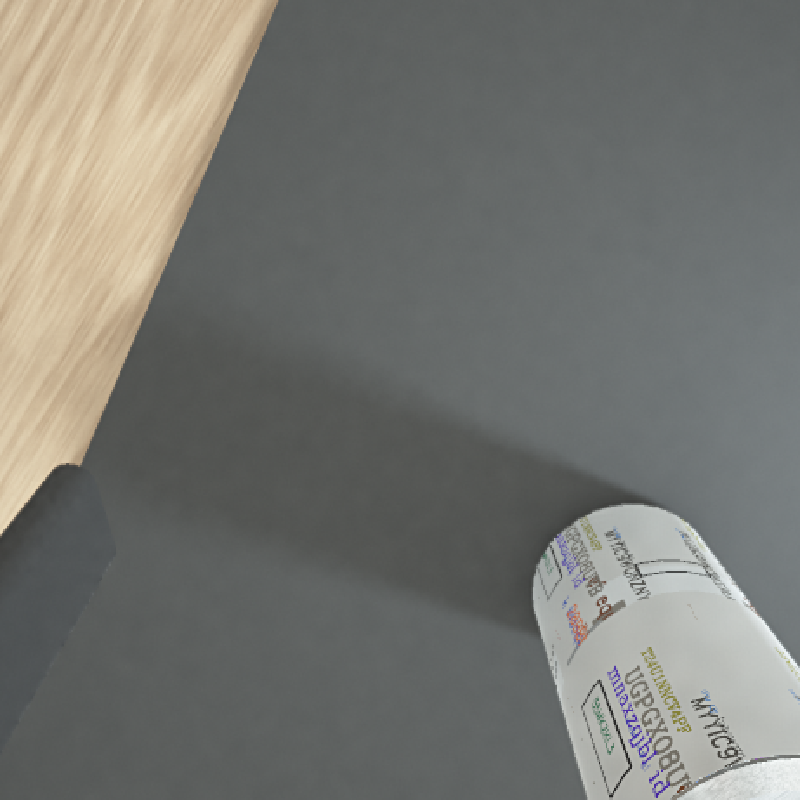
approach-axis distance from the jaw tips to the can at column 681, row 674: 3.6 cm
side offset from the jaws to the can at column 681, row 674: right 5.2 cm
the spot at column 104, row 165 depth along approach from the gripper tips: 13.9 cm
